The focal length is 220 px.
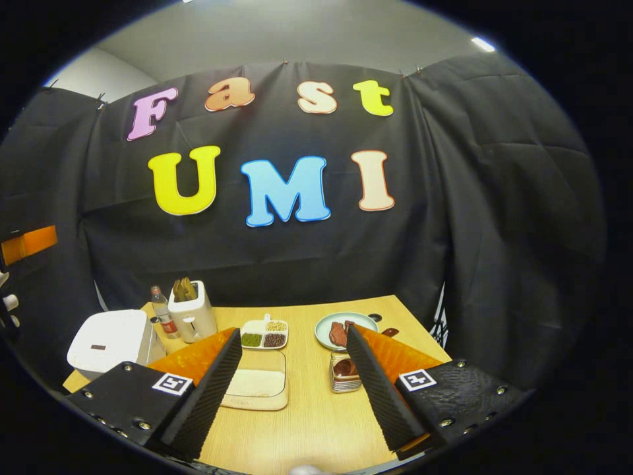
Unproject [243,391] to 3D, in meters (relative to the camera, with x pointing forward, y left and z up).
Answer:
(0.357, 0.160, -0.422)

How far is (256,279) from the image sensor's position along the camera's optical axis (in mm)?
859

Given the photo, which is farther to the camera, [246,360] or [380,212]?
[380,212]

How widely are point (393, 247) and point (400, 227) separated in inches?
4.02

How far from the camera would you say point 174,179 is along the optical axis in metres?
0.701

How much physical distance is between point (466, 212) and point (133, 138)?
5.233 feet

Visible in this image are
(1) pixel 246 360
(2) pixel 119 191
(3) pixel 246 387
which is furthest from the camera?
(2) pixel 119 191

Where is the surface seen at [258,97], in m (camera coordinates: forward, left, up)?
(0.745, 0.240, 0.731)

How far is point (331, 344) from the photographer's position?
1.818 feet

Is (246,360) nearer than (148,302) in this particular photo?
Yes

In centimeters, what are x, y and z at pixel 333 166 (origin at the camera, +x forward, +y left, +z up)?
(86.4, -7.8, 34.3)

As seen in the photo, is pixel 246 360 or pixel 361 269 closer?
pixel 246 360

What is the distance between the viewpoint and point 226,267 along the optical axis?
0.823 m

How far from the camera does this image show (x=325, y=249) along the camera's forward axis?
35.37 inches

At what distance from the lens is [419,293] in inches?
36.48

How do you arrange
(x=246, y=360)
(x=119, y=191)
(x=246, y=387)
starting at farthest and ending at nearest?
(x=119, y=191), (x=246, y=360), (x=246, y=387)

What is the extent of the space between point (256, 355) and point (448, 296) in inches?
36.61

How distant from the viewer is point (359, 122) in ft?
2.851

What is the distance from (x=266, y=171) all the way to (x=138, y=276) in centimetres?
81.6

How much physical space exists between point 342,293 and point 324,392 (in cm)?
58.2

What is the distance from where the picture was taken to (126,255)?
2.247 feet

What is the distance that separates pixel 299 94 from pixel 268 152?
398 mm

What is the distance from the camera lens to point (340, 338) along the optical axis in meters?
0.572
